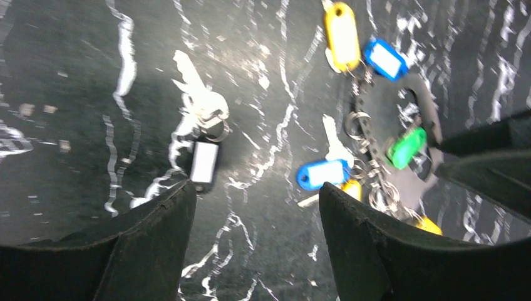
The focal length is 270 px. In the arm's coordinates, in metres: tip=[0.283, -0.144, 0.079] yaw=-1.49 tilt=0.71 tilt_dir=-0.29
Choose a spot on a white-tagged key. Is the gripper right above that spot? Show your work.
White-tagged key: at (338, 152)
Where the gripper would land: (232, 158)
Gap right in the image: about 0.094 m
Gap up in the image: about -0.001 m
Image right, in the arm's axes = (cos(yaw), sin(yaw)) = (cos(-1.49), sin(-1.49)) = (0.081, -0.997)
Image up, in the arm's axes = (-sin(yaw), cos(yaw)) = (0.997, 0.081)
Move = gap right * image right + gap up * image up = 0.094 * (0.081, -0.997) + (-0.001) * (0.997, 0.081) = (0.007, -0.094) m
Target = tip + move = (0.283, -0.144) + (0.007, -0.094) = (0.290, -0.238) m
Distance to move = sqrt(0.007^2 + (-0.094)^2) = 0.094 m
Lined up (within 0.02 m)? 0.094 >= 0.02, so no
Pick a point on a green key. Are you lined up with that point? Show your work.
Green key: at (406, 147)
Where the gripper would land: (232, 158)
Gap right in the image: about 0.163 m
Gap up in the image: about 0.001 m
Image right, in the arm's axes = (cos(yaw), sin(yaw)) = (cos(-1.49), sin(-1.49)) = (0.081, -0.997)
Image up, in the arm's axes = (-sin(yaw), cos(yaw)) = (0.997, 0.081)
Move = gap right * image right + gap up * image up = 0.163 * (0.081, -0.997) + 0.001 * (0.997, 0.081) = (0.014, -0.162) m
Target = tip + move = (0.283, -0.144) + (0.014, -0.162) = (0.297, -0.306) m
Distance to move = sqrt(0.014^2 + (-0.162)^2) = 0.163 m
Lined up (within 0.02 m)? 0.163 >= 0.02, so no
